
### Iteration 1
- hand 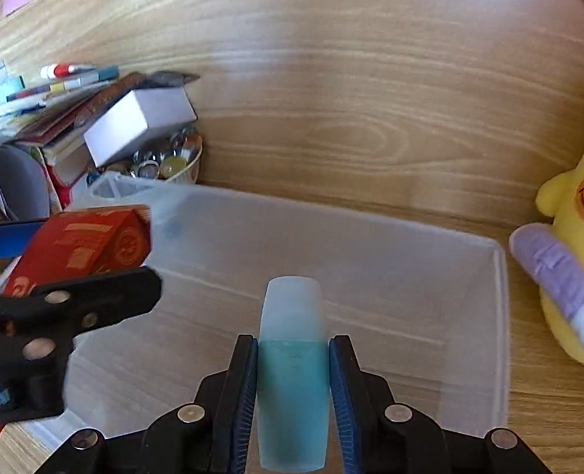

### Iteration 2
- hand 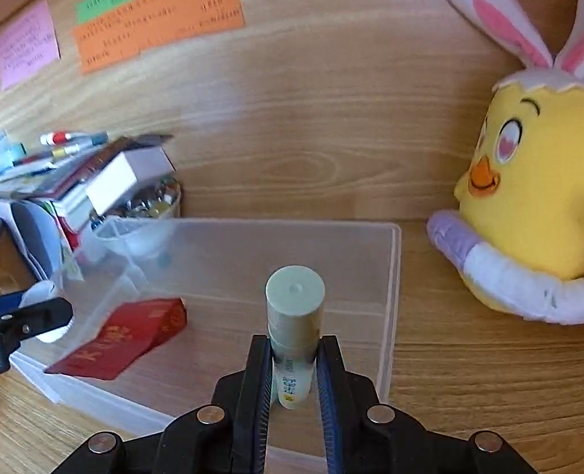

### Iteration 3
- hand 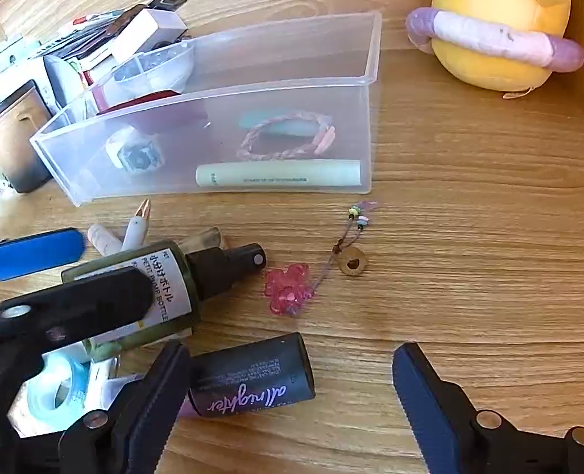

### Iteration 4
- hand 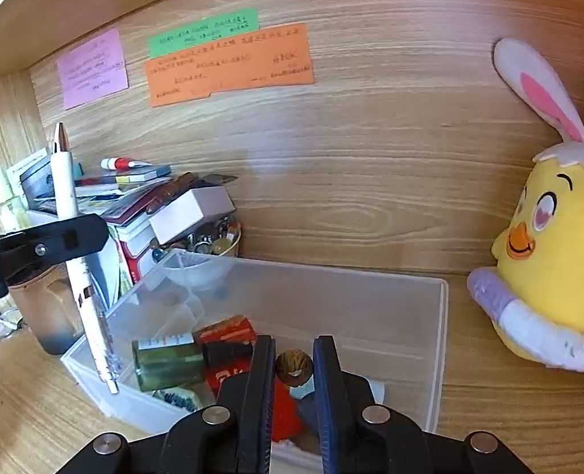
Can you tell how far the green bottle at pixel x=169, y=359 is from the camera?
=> 23.0 centimetres
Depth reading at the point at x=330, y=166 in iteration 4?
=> 36.5 centimetres
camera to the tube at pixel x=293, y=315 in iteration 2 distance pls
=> 8.9 centimetres
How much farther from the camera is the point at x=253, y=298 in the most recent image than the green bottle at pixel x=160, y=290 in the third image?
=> 20.2 centimetres
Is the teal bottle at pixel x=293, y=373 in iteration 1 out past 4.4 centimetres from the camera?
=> Yes
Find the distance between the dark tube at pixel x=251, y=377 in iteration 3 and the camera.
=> 11.8 centimetres
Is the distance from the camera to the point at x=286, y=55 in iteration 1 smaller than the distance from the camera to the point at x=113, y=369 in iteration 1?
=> No
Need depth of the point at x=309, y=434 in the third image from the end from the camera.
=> 18.5 centimetres
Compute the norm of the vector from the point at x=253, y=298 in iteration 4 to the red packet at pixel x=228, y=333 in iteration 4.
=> 5.1 centimetres
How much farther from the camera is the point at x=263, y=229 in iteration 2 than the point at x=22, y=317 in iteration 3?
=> 18.4 centimetres
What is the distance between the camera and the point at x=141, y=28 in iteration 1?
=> 25.8 centimetres
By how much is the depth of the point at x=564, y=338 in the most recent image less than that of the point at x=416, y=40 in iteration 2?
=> 8.5 centimetres
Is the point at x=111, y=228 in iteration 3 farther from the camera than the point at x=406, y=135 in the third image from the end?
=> No
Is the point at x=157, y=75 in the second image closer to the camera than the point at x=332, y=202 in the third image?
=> No
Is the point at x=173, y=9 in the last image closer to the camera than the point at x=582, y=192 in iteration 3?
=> No
